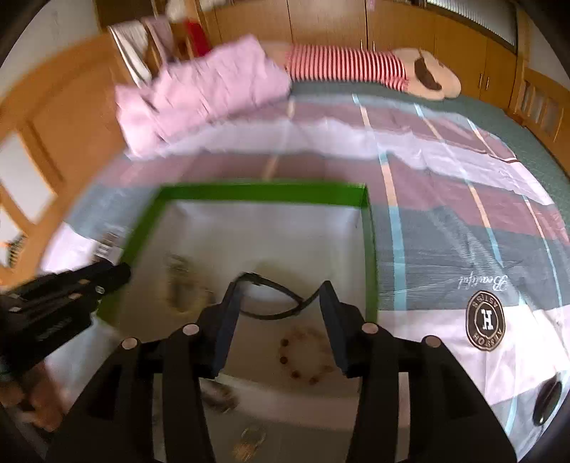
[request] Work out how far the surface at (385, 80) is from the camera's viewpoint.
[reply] That's 0.679 meters.
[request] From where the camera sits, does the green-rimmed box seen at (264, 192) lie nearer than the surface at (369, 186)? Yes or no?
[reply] Yes
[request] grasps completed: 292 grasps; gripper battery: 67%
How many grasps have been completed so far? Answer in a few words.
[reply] 292 grasps
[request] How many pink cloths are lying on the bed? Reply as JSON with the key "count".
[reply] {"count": 1}
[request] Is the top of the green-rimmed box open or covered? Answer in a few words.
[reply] It is open.
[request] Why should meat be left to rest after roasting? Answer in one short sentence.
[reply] Resting helps the meat hold on to its juices when it is carved.
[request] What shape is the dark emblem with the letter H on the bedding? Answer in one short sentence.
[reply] The emblem is round.
